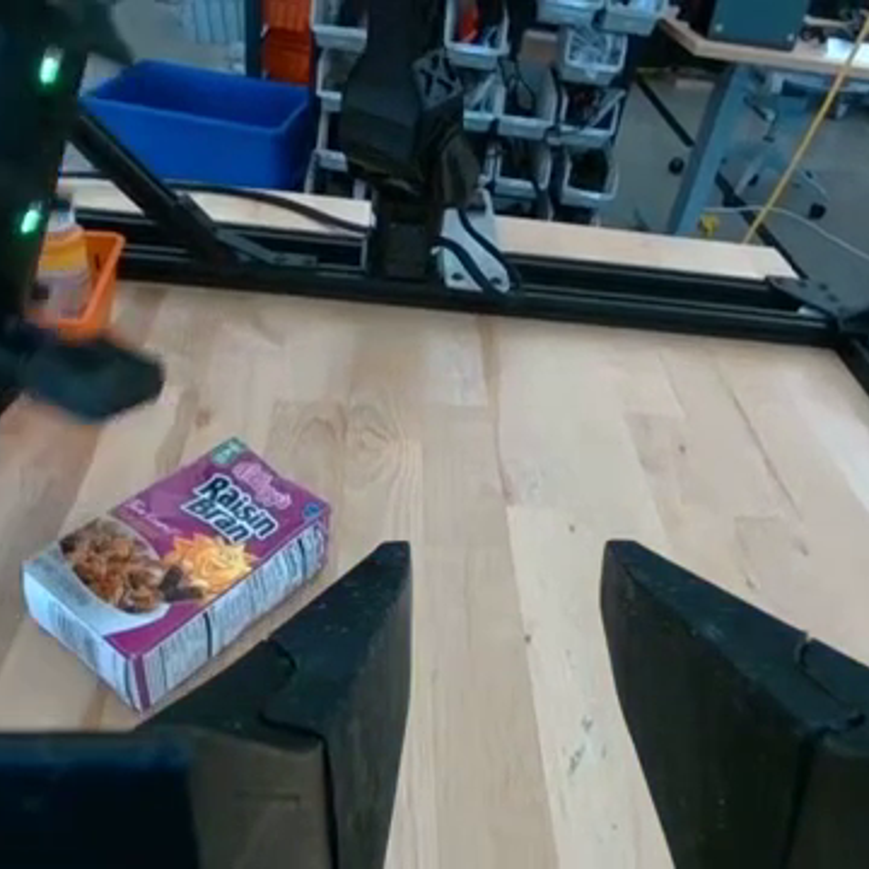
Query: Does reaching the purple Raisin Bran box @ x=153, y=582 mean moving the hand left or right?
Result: left
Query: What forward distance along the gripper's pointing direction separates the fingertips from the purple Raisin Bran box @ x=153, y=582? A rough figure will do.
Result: 19 centimeters
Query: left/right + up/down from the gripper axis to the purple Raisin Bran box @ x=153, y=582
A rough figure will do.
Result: 13 centimeters to the left and 12 centimeters down
